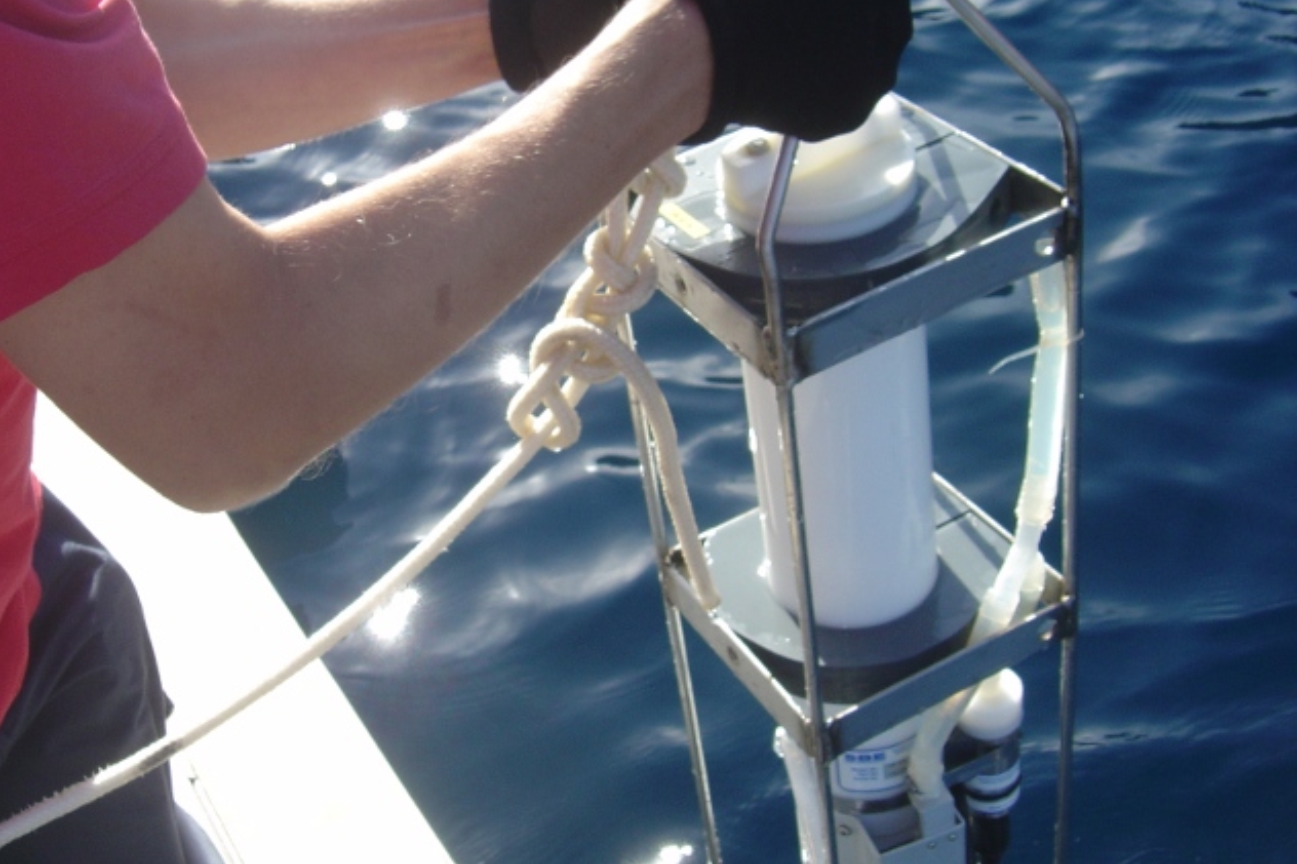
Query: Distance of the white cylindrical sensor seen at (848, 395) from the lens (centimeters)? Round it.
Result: 120cm.
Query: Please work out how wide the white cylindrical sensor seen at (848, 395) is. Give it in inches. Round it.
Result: 3in.
